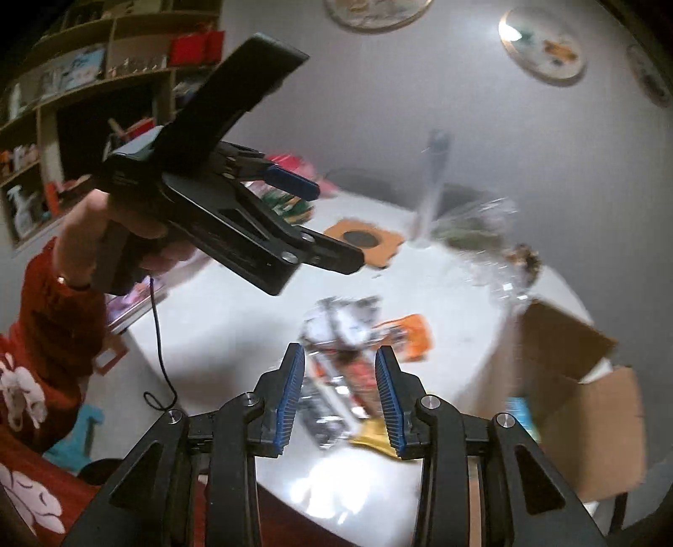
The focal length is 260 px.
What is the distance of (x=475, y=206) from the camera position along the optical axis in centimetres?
53.9

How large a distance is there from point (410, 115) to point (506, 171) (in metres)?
0.502

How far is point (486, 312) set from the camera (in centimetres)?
44.3

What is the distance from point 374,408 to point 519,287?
463 millimetres

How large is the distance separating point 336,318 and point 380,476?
0.633 ft

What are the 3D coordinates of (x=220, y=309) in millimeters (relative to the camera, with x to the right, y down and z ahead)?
(-196, 39, 408)

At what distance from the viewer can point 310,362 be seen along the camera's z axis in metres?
0.341

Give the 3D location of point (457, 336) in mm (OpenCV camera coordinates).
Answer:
(202, 83, 392)

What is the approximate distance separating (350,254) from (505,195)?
1.127 metres

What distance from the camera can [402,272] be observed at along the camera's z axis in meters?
0.531

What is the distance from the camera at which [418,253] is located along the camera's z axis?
60.1 centimetres

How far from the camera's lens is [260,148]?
1485mm

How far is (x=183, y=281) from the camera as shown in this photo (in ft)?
1.505

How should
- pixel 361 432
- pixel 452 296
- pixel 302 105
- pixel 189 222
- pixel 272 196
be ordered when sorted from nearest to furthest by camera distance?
pixel 189 222 → pixel 361 432 → pixel 452 296 → pixel 272 196 → pixel 302 105

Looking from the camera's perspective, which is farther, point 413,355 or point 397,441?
point 413,355

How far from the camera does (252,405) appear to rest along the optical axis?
0.245 ft

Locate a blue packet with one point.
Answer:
[520, 415]

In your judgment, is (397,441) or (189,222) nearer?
(397,441)
